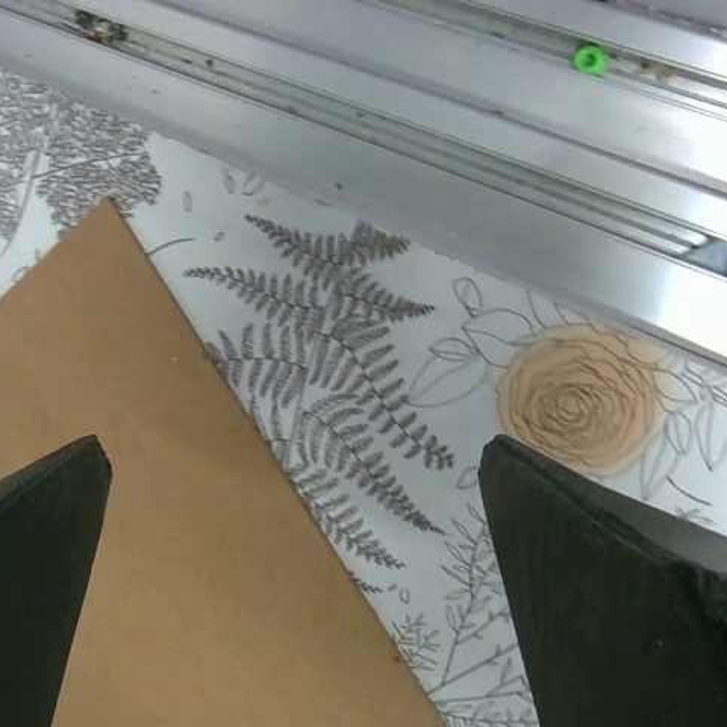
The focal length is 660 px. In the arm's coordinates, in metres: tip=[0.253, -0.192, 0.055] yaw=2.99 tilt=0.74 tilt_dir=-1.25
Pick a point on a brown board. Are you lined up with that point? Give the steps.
Brown board: at (229, 636)
Where the gripper would land, going straight down: (359, 395)
Offset right in the picture ≈ -0.047 m
Offset up in the picture ≈ -0.095 m
Picture right, in the arm's axes = (cos(yaw), sin(yaw)) = (cos(2.99), sin(2.99)) = (-0.989, 0.151)
Picture up, in the arm's axes = (-sin(yaw), cos(yaw)) = (-0.151, -0.989)
Move = offset right · picture right + offset up · picture up = -0.047 · (-0.989, 0.151) + (-0.095) · (-0.151, -0.989) = (0.061, 0.087) m
Goal = tip + move = (0.253, -0.192) + (0.061, 0.087) = (0.314, -0.105) m
Length of the move = √(0.061² + 0.087²) = 0.106 m
Lined up (within 0.02 m)? 0.106 ≥ 0.02, so no
